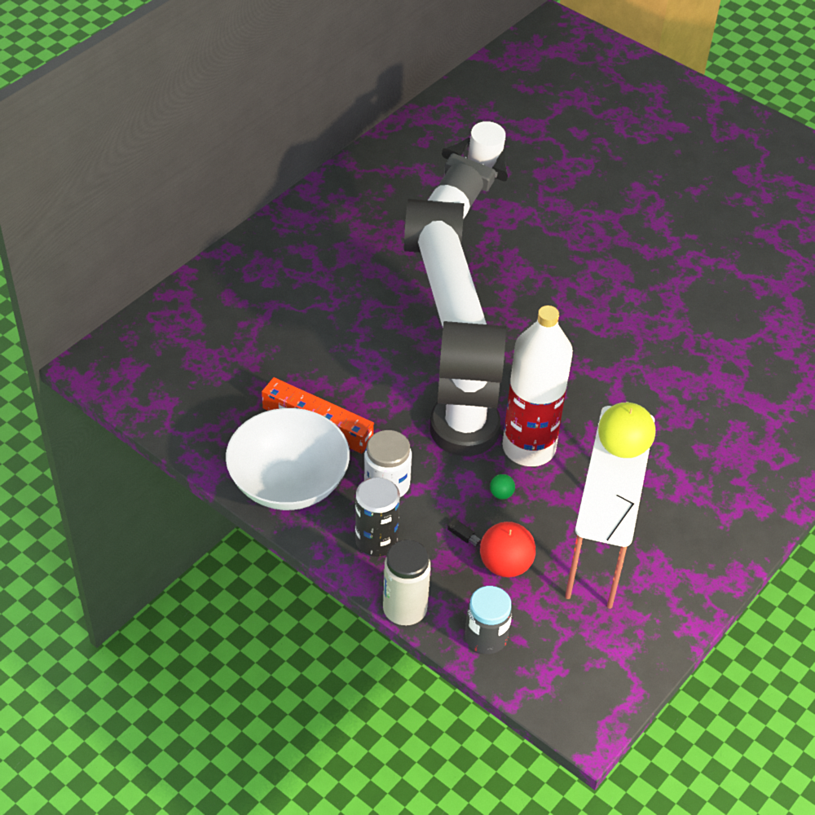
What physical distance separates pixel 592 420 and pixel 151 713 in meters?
1.189

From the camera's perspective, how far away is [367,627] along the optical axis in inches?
129.69

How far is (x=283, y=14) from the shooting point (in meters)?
2.607

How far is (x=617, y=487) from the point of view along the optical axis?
2213 millimetres

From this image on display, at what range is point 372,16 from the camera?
2.825 meters

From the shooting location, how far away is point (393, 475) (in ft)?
7.792

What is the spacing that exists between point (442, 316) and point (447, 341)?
0.313 ft

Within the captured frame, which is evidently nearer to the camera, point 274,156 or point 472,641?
point 472,641

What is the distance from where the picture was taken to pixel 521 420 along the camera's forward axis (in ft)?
7.899

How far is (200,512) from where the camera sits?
3.290 m

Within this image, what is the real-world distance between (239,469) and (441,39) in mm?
1104

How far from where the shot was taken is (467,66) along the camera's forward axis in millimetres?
3165

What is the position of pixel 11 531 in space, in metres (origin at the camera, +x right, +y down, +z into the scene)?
(-0.885, 0.278, 3.428)

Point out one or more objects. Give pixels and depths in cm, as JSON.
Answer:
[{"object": "bowl", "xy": [288, 458], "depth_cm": 247.1}, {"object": "jar", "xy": [389, 459], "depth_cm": 235.8}]

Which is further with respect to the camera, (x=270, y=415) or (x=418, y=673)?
(x=418, y=673)

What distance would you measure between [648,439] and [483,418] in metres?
0.352

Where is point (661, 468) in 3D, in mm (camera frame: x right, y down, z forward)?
(412, 99, 2489)
